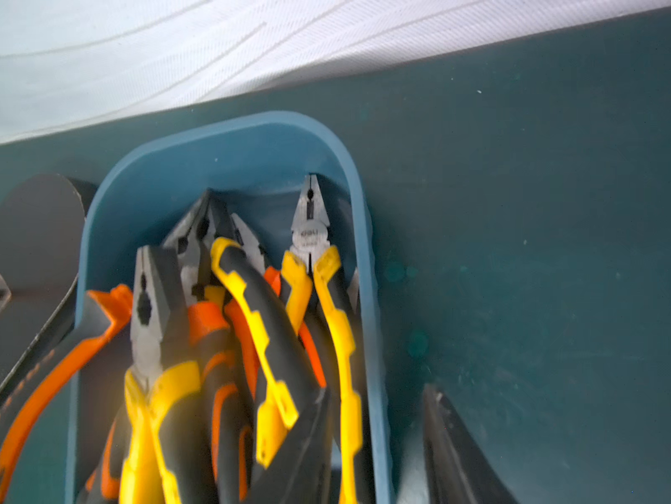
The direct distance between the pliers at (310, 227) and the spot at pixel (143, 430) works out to 11.6 cm.
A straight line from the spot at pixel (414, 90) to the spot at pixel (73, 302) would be 31.4 cm long.
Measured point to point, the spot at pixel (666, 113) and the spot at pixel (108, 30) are 36.7 cm apart.
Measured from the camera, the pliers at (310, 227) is 17.0 cm away.
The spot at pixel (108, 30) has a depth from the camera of 21.5 cm.
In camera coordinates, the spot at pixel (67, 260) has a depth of 26.4 cm.
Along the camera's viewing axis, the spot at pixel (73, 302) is 26.0 cm out.
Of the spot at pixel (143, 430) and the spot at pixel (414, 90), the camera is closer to the spot at pixel (143, 430).
